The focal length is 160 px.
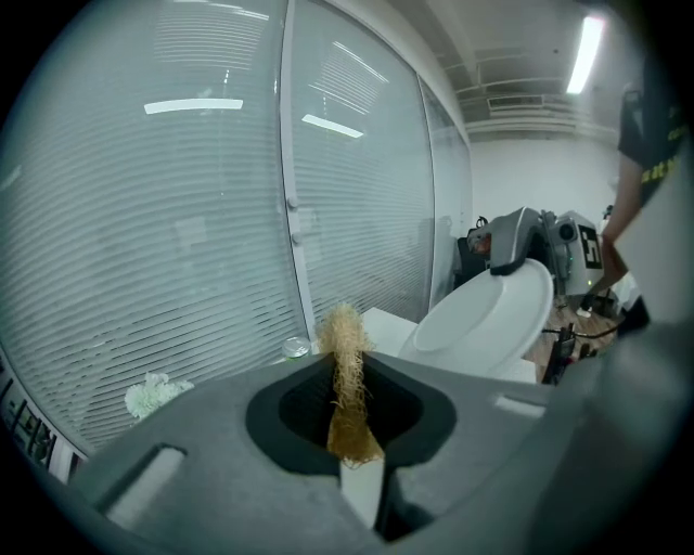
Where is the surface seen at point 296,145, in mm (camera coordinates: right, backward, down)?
(-148, -392, -379)

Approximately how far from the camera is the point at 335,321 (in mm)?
118

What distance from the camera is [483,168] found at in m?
1.924

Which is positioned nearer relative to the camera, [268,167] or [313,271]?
[268,167]

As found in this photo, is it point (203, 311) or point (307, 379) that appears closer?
point (307, 379)

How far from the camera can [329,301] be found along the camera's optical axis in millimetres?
593

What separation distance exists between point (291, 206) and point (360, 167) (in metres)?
0.349

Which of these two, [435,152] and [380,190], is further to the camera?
[435,152]

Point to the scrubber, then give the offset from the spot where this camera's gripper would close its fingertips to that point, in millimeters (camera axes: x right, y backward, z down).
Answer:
[347, 373], offset (-8, 14, 10)

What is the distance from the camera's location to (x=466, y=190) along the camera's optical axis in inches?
72.63

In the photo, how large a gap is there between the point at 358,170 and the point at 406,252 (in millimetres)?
522

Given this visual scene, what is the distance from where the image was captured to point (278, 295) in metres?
0.455

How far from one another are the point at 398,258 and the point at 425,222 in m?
0.405

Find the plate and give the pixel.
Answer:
(489, 319)

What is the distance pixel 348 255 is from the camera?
0.612 meters

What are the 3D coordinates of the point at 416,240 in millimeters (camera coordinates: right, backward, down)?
(437, -968, -222)

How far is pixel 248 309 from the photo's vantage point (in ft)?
1.320

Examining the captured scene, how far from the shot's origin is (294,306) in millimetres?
498

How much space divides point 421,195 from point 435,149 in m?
0.543
